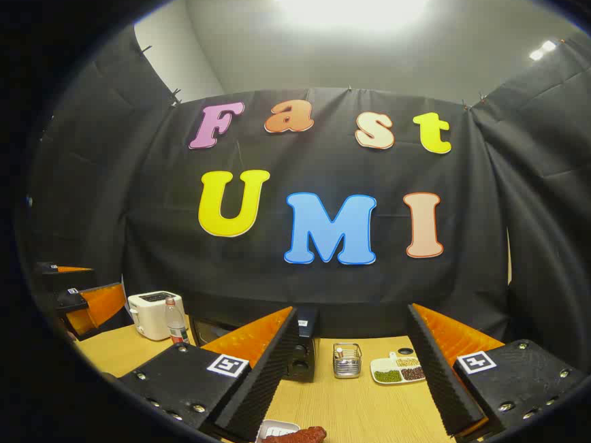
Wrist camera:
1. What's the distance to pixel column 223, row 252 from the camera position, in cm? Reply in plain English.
In camera coordinates, pixel column 223, row 252 has a depth of 85.5 cm.
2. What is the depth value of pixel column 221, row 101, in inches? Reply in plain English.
The estimated depth of pixel column 221, row 101 from the camera is 40.2 in.
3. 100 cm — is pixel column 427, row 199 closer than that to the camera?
yes
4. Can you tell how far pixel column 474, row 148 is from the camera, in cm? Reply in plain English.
The camera sees pixel column 474, row 148 at a depth of 72.1 cm.
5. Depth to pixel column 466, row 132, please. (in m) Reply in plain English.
Relative to the camera, pixel column 466, row 132 sits at a depth of 0.771 m.
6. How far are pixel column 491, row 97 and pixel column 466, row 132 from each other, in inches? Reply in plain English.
The segment joining pixel column 491, row 97 and pixel column 466, row 132 has a length of 13.2 in.
